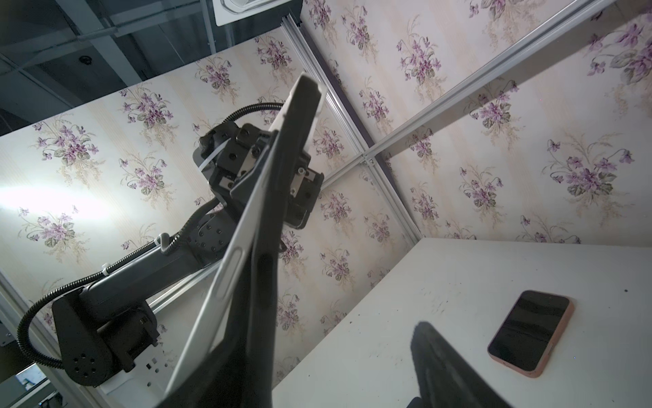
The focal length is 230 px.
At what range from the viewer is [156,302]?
0.629 metres

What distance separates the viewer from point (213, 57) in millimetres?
772

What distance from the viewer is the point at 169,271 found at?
0.308m

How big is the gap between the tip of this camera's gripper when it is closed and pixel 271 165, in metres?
0.071

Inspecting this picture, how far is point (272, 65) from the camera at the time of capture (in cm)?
84.0

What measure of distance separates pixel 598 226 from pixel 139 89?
118.7cm

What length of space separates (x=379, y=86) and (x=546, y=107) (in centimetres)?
45.1

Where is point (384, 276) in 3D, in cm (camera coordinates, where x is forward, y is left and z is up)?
(82.3, -19.4, -25.3)

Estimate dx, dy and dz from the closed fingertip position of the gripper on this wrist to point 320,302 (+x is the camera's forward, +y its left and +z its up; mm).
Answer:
(711, 36, -282)

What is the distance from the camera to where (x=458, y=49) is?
1.732ft

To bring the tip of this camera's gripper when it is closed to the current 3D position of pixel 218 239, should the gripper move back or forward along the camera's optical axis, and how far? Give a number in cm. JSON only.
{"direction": "forward", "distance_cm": 19.5}

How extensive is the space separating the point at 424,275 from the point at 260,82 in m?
0.820

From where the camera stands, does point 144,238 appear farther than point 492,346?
Yes

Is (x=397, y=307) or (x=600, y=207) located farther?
(x=397, y=307)

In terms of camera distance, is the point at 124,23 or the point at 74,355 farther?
the point at 124,23

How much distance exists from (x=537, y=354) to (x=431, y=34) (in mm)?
640

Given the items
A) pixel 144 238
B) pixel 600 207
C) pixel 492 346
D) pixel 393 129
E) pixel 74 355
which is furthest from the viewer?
pixel 393 129

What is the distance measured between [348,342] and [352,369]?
9.3 centimetres

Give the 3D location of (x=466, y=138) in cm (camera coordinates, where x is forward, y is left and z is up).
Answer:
(61.5, -36.3, 15.9)

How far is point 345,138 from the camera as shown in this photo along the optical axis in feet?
2.962

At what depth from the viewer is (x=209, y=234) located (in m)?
0.289

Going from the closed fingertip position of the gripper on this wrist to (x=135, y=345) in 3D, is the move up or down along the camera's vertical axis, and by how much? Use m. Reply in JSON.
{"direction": "down", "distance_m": 0.159}

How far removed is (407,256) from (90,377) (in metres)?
0.815

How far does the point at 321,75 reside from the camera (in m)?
0.875

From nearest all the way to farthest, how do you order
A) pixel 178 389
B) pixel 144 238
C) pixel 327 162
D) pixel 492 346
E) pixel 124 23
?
pixel 178 389, pixel 492 346, pixel 144 238, pixel 327 162, pixel 124 23

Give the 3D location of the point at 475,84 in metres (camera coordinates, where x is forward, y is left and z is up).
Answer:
(0.462, -0.292, 0.222)

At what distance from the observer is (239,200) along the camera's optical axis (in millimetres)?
203
